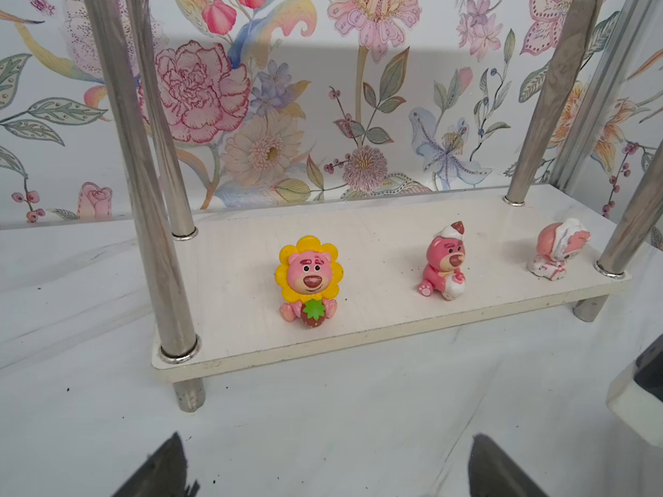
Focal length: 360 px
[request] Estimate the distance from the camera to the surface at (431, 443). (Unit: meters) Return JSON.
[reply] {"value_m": 0.305}
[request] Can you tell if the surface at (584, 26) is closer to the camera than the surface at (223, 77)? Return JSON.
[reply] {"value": true}
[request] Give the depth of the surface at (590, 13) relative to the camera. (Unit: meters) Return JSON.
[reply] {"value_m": 0.406}
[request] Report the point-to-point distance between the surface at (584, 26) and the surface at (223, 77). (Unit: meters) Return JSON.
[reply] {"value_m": 0.462}
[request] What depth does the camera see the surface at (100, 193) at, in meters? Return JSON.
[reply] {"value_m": 0.554}
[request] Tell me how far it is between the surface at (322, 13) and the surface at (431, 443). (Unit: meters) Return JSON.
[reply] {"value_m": 0.538}
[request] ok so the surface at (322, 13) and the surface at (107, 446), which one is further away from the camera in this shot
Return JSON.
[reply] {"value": "surface at (322, 13)"}
